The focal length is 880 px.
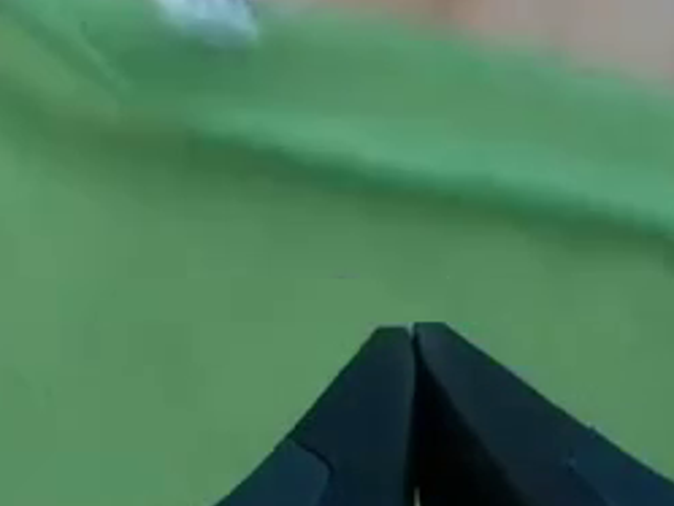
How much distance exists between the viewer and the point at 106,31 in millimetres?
191

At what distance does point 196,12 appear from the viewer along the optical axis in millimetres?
191

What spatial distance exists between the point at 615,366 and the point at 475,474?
0.10 m

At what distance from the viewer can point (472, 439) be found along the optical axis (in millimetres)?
77

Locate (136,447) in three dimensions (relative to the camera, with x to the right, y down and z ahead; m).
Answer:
(-0.038, 0.037, 0.167)

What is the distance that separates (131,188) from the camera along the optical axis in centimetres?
18.0

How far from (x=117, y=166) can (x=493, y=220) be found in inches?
3.08

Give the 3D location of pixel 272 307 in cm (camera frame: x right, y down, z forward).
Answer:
(-1.3, 1.0, 17.3)

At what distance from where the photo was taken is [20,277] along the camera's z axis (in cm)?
17.6

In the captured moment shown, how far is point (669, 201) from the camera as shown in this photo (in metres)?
0.17

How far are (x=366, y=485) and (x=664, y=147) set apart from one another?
0.441 feet

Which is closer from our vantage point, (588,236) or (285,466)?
(285,466)

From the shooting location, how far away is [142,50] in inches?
7.45

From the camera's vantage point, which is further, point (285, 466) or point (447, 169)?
point (447, 169)

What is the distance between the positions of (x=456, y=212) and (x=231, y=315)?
1.93 inches

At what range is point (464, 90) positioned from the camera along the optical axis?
0.603 ft

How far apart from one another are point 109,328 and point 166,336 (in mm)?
12

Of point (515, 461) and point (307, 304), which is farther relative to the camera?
point (307, 304)

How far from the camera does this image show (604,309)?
0.559 feet

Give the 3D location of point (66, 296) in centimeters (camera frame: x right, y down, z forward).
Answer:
(-5.4, 0.9, 17.5)

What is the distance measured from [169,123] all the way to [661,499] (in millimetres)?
141
